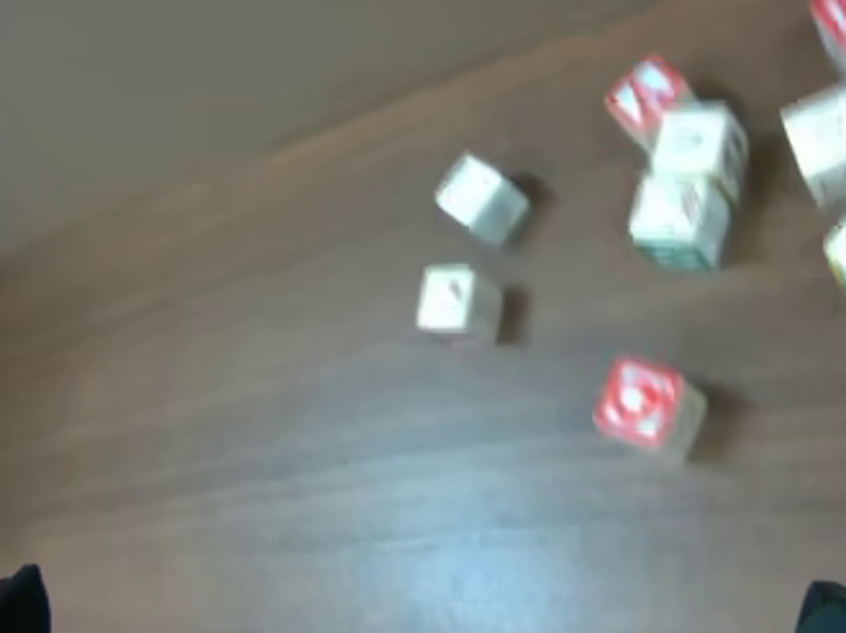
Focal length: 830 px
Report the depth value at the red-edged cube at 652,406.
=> approximately 32.8cm
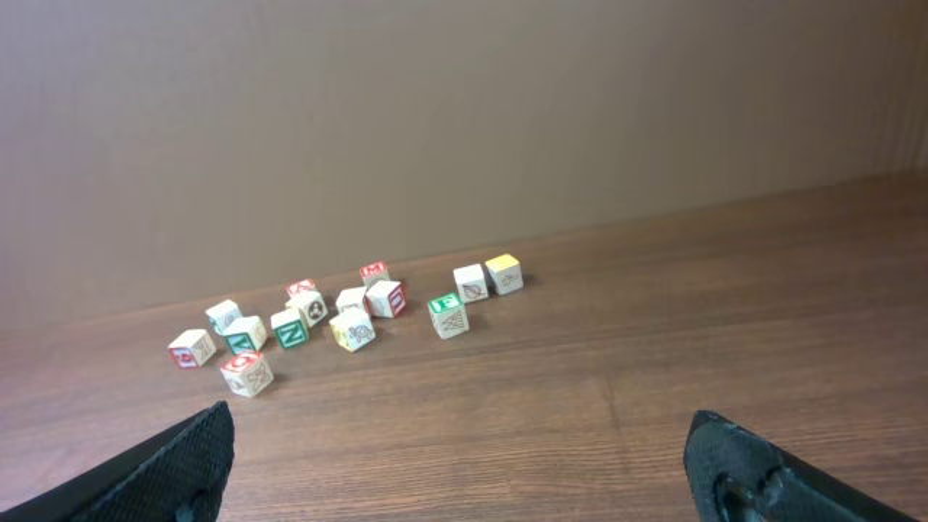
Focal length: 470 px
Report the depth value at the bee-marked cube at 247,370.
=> approximately 43.2cm
